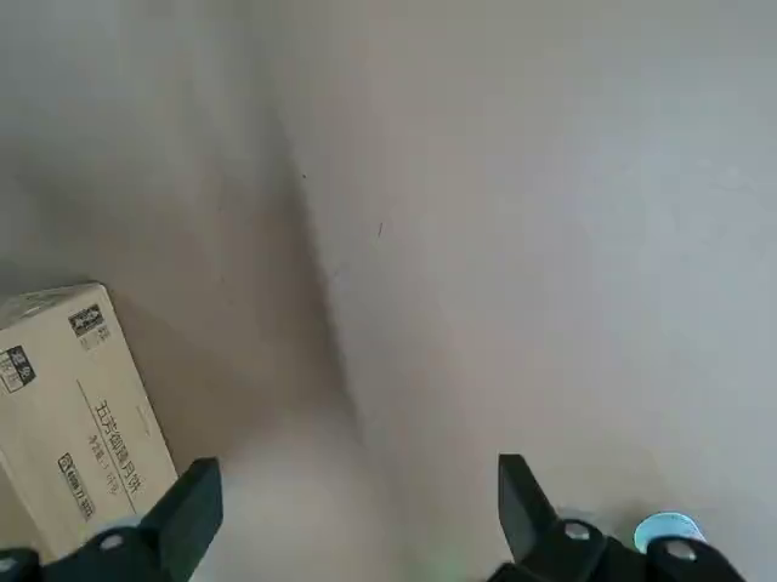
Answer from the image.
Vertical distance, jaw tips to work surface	15.0 in.
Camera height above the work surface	20.0 in.
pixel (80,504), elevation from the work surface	5.8 in.
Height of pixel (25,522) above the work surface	7.9 in.
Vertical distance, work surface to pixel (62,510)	6.6 in.
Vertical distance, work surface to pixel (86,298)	1.5 in.
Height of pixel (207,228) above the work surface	0.0 in.
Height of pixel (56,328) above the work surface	3.7 in.
